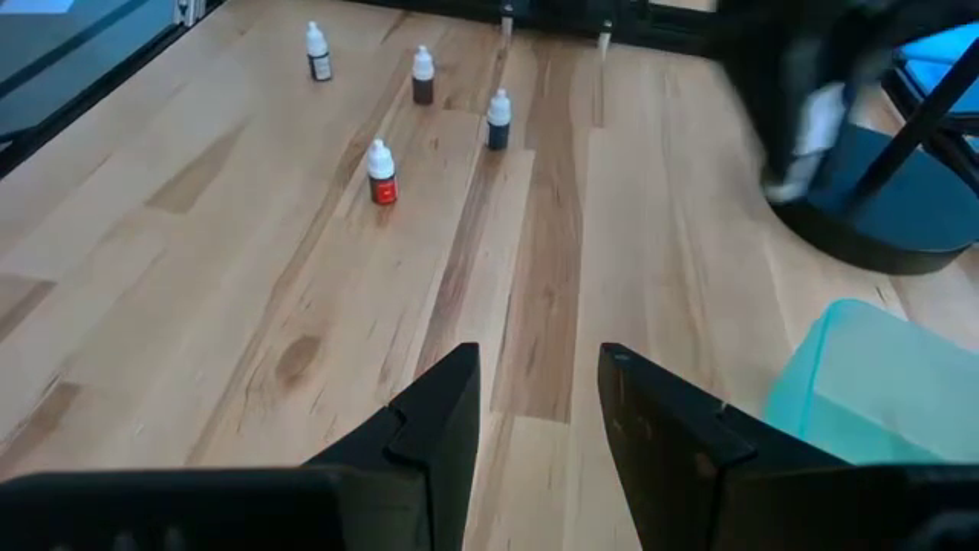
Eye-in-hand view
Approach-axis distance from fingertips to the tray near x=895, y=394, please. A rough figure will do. approximately 13 centimetres
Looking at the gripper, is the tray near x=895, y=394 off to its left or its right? right
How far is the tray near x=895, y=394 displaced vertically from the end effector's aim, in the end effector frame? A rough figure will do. 10 centimetres down
